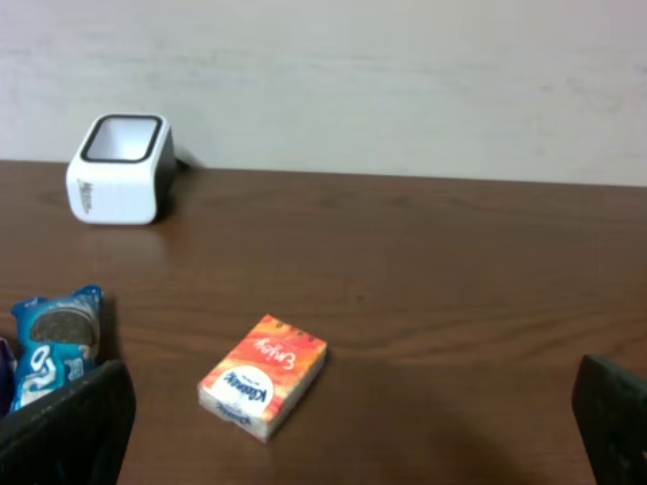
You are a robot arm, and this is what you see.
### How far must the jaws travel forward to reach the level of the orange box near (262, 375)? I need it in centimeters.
13.7 centimeters

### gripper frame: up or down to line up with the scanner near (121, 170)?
down

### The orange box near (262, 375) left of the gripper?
yes

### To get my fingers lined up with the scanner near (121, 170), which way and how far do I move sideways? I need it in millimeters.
223 millimeters left

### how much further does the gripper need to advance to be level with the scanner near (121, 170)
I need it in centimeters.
34.3 centimeters

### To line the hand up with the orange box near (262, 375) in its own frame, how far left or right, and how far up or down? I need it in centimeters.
5.2 centimeters left and 11.5 centimeters down

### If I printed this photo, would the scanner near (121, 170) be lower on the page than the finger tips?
no

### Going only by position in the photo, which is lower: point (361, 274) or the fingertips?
the fingertips

